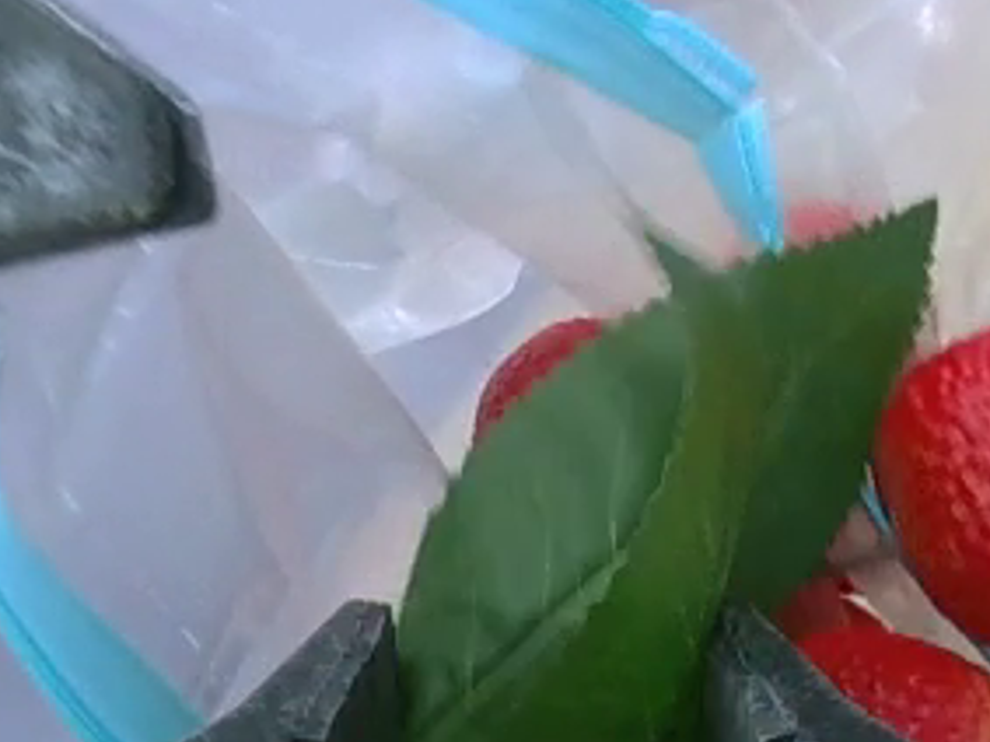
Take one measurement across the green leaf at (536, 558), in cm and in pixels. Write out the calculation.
Physical span ≈ 3.0 cm
Edges: (427, 528), (716, 609)
Span in the image = √((716 - 427)² + (609 - 528)²) = 300 px
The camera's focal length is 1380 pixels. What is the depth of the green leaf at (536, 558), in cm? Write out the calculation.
Depth = focal length × physical span / span in the image = 1380 × 3.0 / 300 = 13.8 cm
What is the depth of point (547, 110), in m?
0.157
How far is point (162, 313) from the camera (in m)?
0.156
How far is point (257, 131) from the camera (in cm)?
15.0
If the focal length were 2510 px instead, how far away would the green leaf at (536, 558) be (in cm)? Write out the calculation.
Depth = focal length × physical span / span in the image = 2510 × 3.0 / 300 = 25.1 cm
